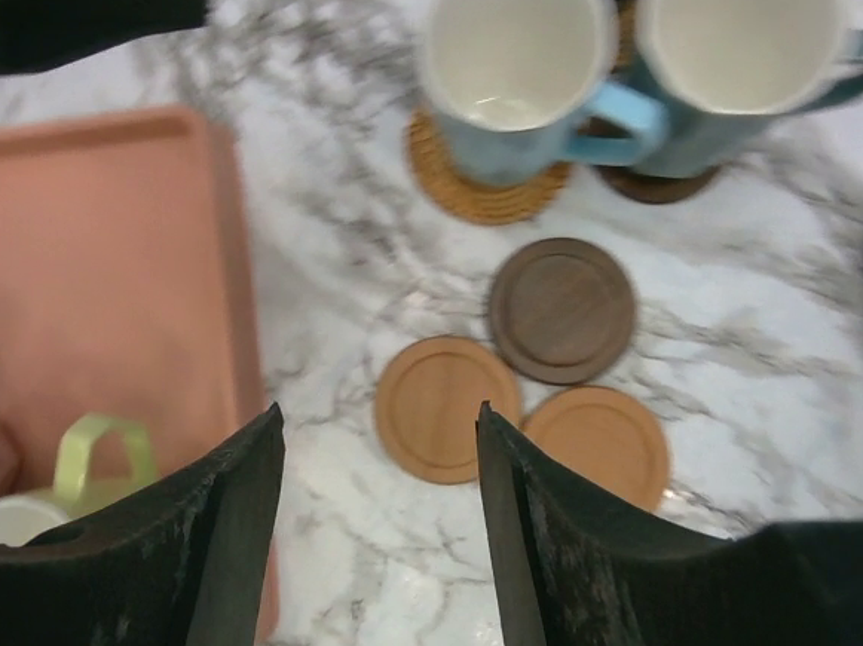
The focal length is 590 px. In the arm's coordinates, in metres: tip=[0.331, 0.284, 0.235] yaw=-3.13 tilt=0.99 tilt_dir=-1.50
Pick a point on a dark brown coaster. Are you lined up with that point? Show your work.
Dark brown coaster: pixel (563, 309)
Going straight down, the gripper lands at: (427, 416)
Error right in the picture ≈ 0.084 m
Error up in the picture ≈ 0.063 m
Picture right, in the arm's axes = (cos(yaw), sin(yaw)) = (cos(-3.13), sin(-3.13)) = (-1.000, -0.012)
Picture up, in the arm's axes = (-sin(yaw), cos(yaw)) = (0.012, -1.000)
Move = error right × picture right + error up × picture up = 0.084 × (-1.000, -0.012) + 0.063 × (0.012, -1.000) = (-0.083, -0.064) m
Goal = tip + move = (0.331, 0.284) + (-0.083, -0.064) = (0.248, 0.220) m
Length of the move = √((-0.083)² + (-0.064)²) = 0.105 m
Lined up (within 0.02 m)? 0.105 ≥ 0.02, so no
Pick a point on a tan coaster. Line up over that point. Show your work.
Tan coaster: pixel (477, 202)
Going straight down, the gripper lands at: (427, 416)
Error right in the picture ≈ 0.035 m
Error up in the picture ≈ 0.132 m
Picture right, in the arm's axes = (cos(yaw), sin(yaw)) = (cos(-3.13), sin(-3.13)) = (-1.000, -0.012)
Picture up, in the arm's axes = (-sin(yaw), cos(yaw)) = (0.012, -1.000)
Move = error right × picture right + error up × picture up = 0.035 × (-1.000, -0.012) + 0.132 × (0.012, -1.000) = (-0.033, -0.132) m
Goal = tip + move = (0.331, 0.284) + (-0.033, -0.132) = (0.298, 0.152) m
Length of the move = √((-0.033)² + (-0.132)²) = 0.136 m
Already lined up (within 0.02 m)? 0.136 ≥ 0.02, so no
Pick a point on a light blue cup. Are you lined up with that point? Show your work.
Light blue cup: pixel (513, 60)
Going straight down, the gripper lands at: (427, 416)
Error right in the picture ≈ 0.050 m
Error up in the picture ≈ 0.171 m
Picture right, in the arm's axes = (cos(yaw), sin(yaw)) = (cos(-3.13), sin(-3.13)) = (-1.000, -0.012)
Picture up, in the arm's axes = (-sin(yaw), cos(yaw)) = (0.012, -1.000)
Move = error right × picture right + error up × picture up = 0.050 × (-1.000, -0.012) + 0.171 × (0.012, -1.000) = (-0.048, -0.172) m
Goal = tip + move = (0.331, 0.284) + (-0.048, -0.172) = (0.283, 0.112) m
Length of the move = √((-0.048)² + (-0.172)²) = 0.179 m
Lined up (within 0.02 m)? 0.179 ≥ 0.02, so no
